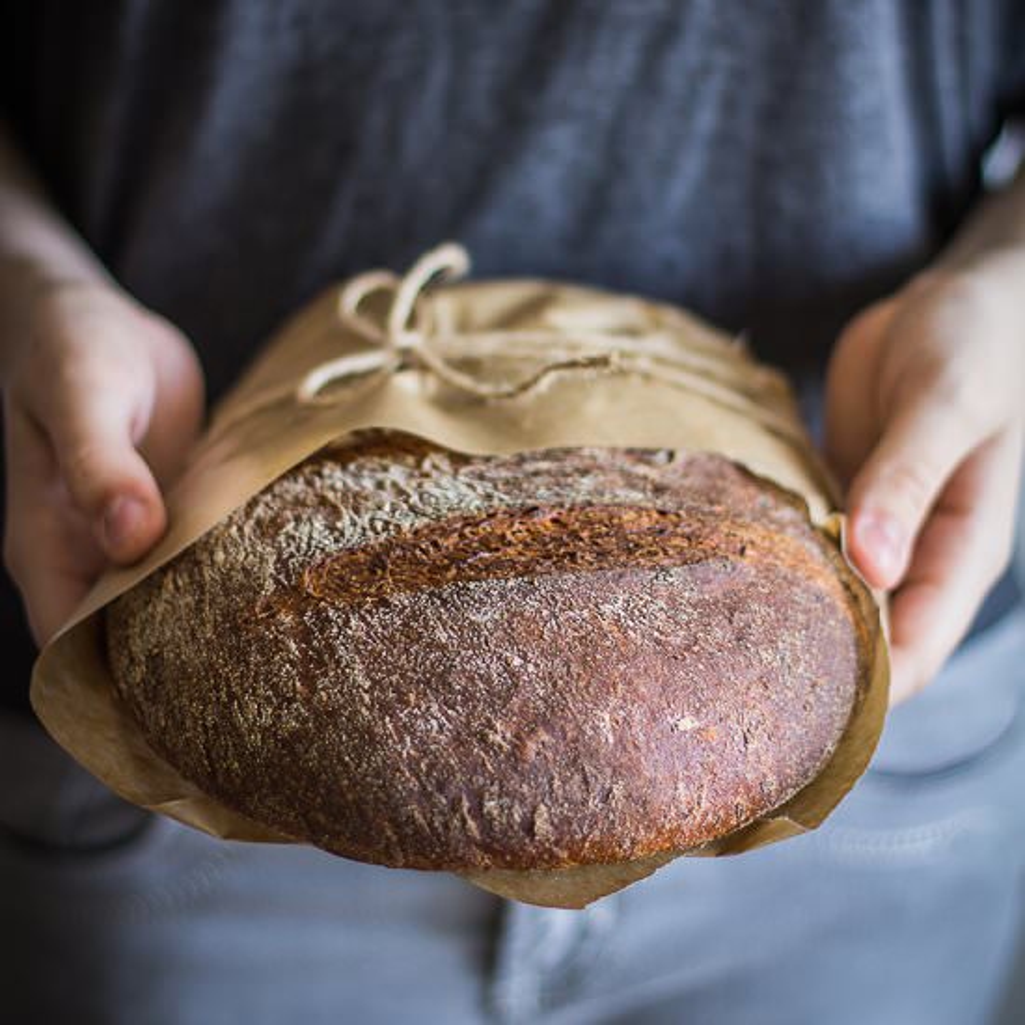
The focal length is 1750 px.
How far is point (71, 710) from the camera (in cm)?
50.0
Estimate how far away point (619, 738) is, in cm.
44.8
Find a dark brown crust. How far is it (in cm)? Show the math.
Location: (498, 653)
Edge pixels: (112, 664), (867, 647)
Size in the image = sqrt((867 - 112)^2 + (664 - 647)^2) = 755 px
Real size: about 20.0 cm
Distance from the camera = focal length * real size / size in the image = 1750 * 20.0 / 755 = 46.4 cm
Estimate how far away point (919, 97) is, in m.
0.62
